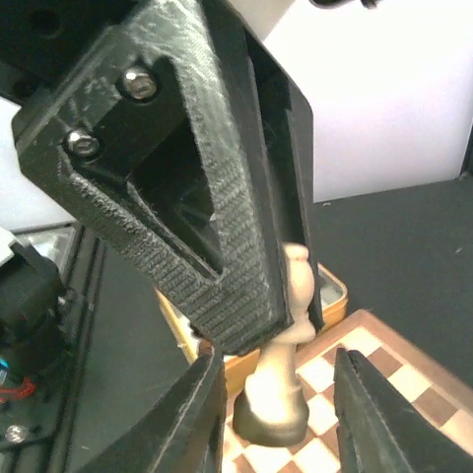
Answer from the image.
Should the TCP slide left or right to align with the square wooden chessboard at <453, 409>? Going by the photo, right.
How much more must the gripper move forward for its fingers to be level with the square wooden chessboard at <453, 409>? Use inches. I'd say 7.0 inches.
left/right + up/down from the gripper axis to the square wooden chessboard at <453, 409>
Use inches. It's 6.4 inches right and 8.7 inches down in the gripper's frame.
